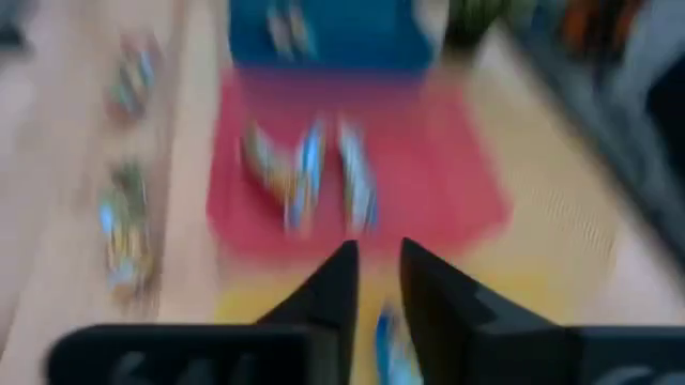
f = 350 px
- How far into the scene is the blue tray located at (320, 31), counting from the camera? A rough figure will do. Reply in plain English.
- About 20 inches from the camera.
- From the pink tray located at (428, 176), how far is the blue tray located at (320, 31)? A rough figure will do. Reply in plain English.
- That's roughly 11 inches.
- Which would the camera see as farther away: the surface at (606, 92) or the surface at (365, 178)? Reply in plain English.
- The surface at (606, 92) is deeper.
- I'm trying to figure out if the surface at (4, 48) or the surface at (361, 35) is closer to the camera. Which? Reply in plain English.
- That would be the surface at (4, 48).
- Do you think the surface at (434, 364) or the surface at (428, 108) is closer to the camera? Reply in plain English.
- Looks like the surface at (434, 364).
